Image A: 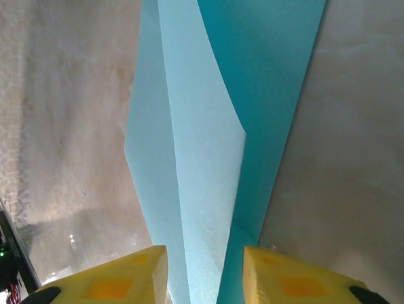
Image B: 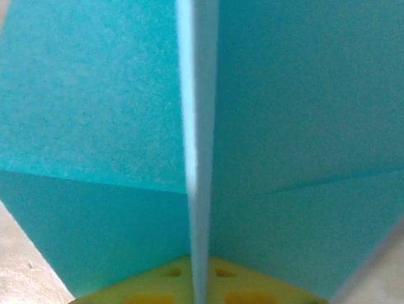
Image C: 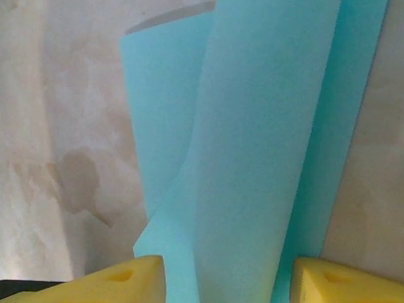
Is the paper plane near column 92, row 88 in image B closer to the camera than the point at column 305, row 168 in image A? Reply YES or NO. YES
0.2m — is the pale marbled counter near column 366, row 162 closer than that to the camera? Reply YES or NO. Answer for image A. YES
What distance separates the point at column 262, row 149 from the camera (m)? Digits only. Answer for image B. 0.06
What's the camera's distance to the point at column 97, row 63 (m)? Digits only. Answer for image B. 0.06
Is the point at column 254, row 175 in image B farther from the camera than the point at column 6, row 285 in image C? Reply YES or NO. NO
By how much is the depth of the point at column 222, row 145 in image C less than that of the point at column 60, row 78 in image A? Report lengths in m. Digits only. 0.14
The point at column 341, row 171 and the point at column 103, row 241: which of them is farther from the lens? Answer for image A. point at column 103, row 241
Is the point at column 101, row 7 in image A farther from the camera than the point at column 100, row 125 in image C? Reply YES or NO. YES
